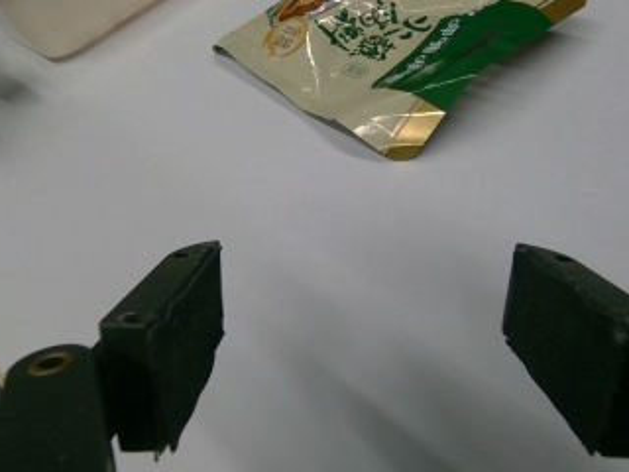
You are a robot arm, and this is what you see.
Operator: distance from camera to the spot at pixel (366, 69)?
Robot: 215 millimetres
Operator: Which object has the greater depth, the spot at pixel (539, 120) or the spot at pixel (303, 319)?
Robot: the spot at pixel (539, 120)
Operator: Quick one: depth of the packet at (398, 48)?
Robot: 216 millimetres
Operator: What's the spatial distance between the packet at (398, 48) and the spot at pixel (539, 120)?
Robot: 81 millimetres
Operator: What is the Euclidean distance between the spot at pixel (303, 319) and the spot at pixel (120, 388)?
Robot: 88 millimetres
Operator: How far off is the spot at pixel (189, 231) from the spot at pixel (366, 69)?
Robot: 118 millimetres
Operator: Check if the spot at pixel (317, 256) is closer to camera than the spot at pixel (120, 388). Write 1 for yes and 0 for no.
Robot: 0
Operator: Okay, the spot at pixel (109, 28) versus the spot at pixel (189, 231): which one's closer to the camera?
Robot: the spot at pixel (189, 231)
